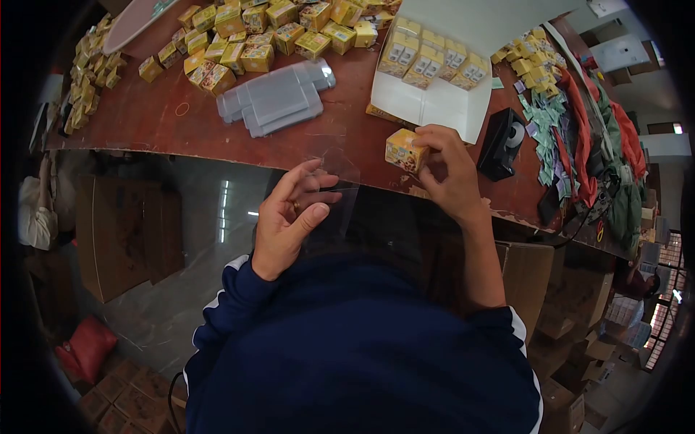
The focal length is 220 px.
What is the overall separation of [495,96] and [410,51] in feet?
0.937

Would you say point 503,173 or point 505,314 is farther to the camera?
point 503,173

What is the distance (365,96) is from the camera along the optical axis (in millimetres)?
351

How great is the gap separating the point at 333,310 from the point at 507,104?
1.942 feet

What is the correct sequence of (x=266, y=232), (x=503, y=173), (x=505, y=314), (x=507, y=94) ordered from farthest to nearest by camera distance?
(x=507, y=94) > (x=503, y=173) > (x=505, y=314) > (x=266, y=232)

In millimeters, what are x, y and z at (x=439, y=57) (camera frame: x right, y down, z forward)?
(136, -268, 287)

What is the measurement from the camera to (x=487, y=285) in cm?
29.9

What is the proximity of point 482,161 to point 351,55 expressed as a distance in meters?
0.330

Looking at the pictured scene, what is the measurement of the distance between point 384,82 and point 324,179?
247mm

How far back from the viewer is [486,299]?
29.6cm

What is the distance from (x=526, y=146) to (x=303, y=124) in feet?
1.744

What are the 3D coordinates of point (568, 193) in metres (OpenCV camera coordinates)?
(0.632, -0.071, 0.443)

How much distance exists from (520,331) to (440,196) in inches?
10.50

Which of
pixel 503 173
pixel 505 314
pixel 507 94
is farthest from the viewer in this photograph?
pixel 507 94

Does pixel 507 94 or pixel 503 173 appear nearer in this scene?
pixel 503 173

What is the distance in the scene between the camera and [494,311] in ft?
0.928

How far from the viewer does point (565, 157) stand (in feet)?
1.366

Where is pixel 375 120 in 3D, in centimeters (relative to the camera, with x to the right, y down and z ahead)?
(2.8, -16.5, 35.6)

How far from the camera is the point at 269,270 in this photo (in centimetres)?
24.7

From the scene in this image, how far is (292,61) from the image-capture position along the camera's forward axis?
0.326m

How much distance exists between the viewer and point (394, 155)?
0.929 feet

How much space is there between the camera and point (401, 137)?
0.279 meters
